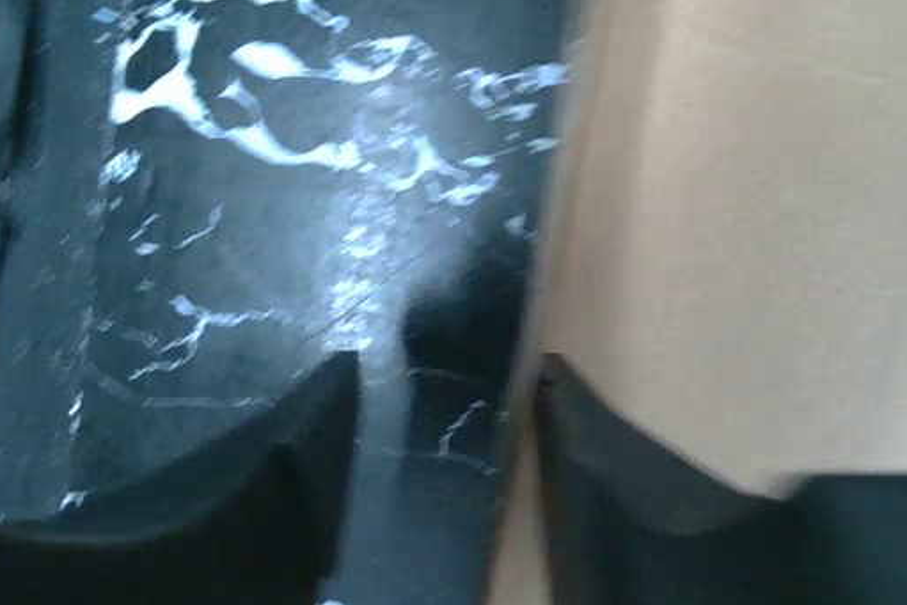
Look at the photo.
Input: Should you shift left or right to be lined up with the cardboard at x=891, y=274?
Output: right
Input: With 0.36 inches more along my pointing direction, would I still be short of the cardboard at x=891, y=274?
Output: yes
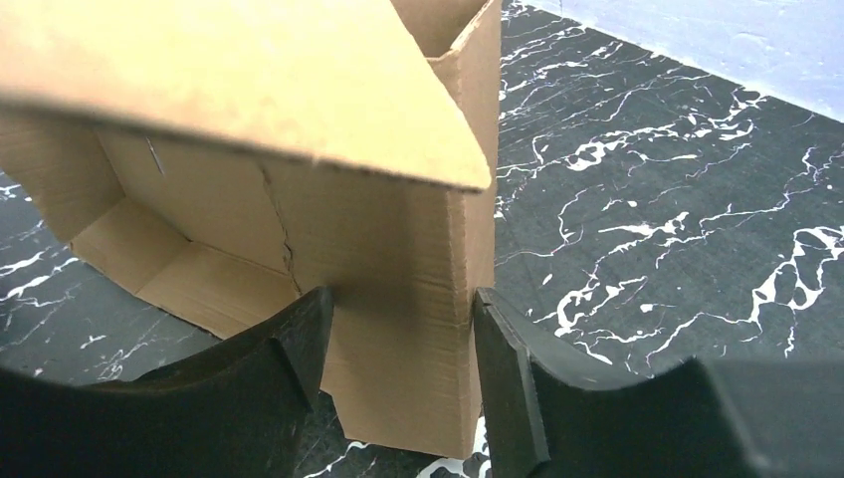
Input: Should you shift left or right to be lined up with the cardboard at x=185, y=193?
Output: left
Input: With 4 inches more along my pointing direction, would I still be short of the cardboard?
Output: yes
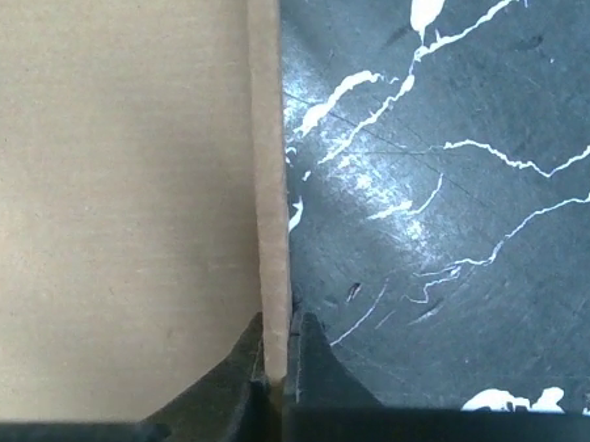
Input: Should you shift left or right to be lined up with the cardboard at x=9, y=268?
Output: left
